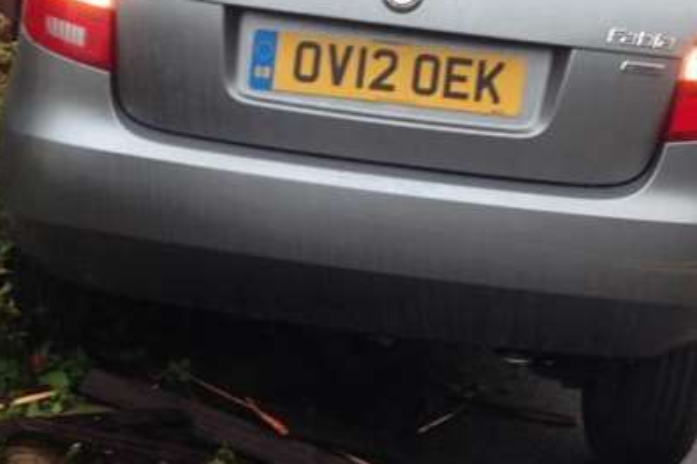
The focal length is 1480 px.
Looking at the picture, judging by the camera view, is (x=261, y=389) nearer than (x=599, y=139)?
No

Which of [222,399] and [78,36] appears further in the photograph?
[222,399]

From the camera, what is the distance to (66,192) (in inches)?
120

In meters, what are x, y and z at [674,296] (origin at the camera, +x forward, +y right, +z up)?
(3.05, 0.67, -0.13)

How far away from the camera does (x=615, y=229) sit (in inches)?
118

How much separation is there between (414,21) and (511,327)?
65 centimetres

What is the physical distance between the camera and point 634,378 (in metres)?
3.61

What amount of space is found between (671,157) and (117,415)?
4.36 feet

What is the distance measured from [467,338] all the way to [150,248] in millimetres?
674

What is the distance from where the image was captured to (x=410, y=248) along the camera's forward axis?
2.96m

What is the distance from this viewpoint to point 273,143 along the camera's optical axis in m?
3.00

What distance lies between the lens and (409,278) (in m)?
2.97

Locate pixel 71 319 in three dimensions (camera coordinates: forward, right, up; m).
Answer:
(3.52, -0.66, -0.21)

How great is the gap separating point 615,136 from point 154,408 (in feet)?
3.89

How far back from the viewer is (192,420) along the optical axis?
334cm

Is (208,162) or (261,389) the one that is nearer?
(208,162)

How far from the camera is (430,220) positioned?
9.69ft

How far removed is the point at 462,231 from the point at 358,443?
0.83 meters

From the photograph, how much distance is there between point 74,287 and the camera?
344 centimetres

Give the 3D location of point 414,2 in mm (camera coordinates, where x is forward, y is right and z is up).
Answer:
(2988, 133, 464)

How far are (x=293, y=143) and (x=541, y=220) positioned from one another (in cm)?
52
